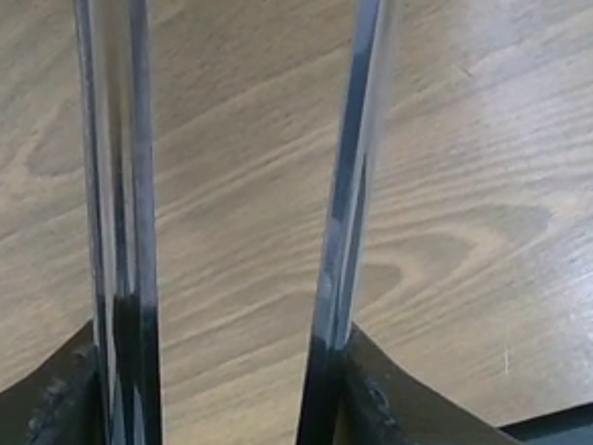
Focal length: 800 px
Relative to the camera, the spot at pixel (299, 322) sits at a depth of 23.5 cm.
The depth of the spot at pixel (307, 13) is 18.4 cm.
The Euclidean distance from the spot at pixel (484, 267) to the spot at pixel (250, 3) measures 9.4 cm.
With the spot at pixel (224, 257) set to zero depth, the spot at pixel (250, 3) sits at -4.1 cm.
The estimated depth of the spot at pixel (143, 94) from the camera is 19.4 cm.
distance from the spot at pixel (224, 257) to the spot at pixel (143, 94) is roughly 5.4 cm
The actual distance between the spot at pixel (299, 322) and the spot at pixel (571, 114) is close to 9.4 cm.
